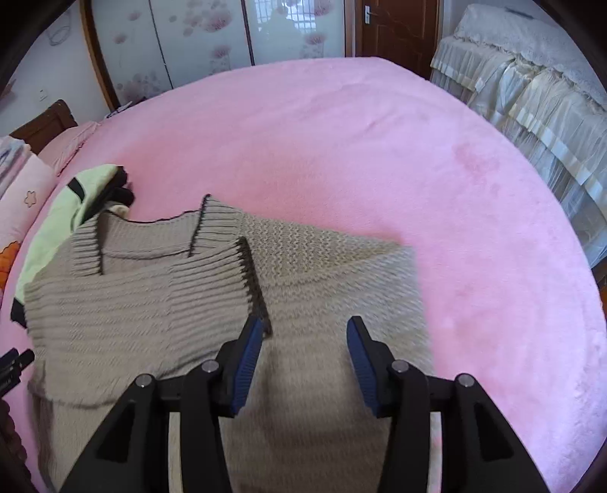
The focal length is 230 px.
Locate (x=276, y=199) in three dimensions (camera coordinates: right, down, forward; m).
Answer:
(-0.030, -0.065, 0.240)

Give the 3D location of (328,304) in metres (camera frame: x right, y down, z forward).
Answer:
(0.017, 0.031, 0.163)

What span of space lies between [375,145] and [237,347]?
308 mm

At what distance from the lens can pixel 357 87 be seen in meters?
0.470

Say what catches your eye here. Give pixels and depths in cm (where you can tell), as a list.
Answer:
- dark-edged cuff [249,266]: 18.5 cm
- cardigan [311,288]: 17.1 cm
- frilled white cover [531,102]

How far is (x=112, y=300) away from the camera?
0.178 meters

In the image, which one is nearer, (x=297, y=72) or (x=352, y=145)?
(x=352, y=145)

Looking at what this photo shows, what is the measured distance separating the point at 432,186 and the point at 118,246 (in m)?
0.379

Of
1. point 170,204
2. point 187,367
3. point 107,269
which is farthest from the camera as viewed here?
point 170,204

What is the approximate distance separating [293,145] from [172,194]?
0.183 meters

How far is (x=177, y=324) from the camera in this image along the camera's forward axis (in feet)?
0.538

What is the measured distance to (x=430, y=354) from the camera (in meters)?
0.132

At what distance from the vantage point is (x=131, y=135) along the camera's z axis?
0.510m

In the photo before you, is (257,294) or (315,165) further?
(315,165)

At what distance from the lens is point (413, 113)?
35.8 cm

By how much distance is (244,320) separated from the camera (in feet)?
0.531

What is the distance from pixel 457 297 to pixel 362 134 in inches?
10.64

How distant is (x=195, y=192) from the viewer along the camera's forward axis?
0.873 feet
